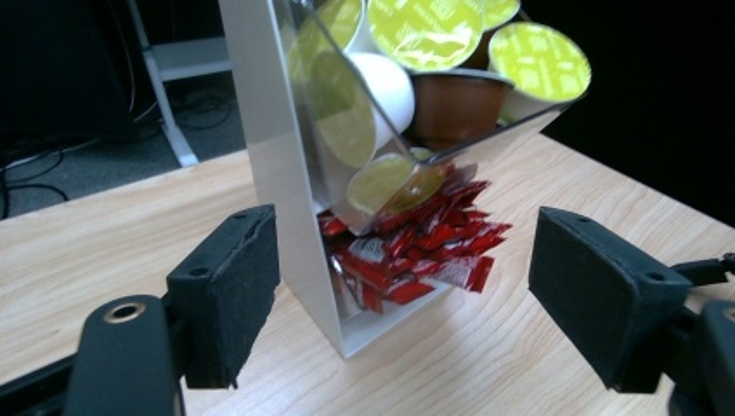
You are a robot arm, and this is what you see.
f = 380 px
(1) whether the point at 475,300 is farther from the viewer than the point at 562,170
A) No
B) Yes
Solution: A
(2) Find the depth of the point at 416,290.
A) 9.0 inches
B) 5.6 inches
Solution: A
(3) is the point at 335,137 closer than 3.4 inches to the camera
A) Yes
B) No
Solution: B
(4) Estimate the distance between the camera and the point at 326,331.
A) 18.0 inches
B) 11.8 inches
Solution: B
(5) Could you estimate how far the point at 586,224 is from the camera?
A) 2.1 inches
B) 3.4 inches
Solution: B
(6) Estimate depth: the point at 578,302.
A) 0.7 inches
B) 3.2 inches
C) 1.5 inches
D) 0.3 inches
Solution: B
